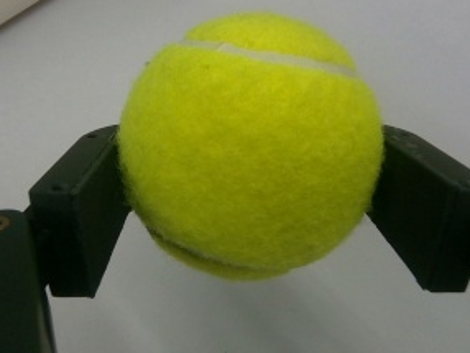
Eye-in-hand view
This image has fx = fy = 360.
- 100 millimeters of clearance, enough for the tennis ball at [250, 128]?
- yes
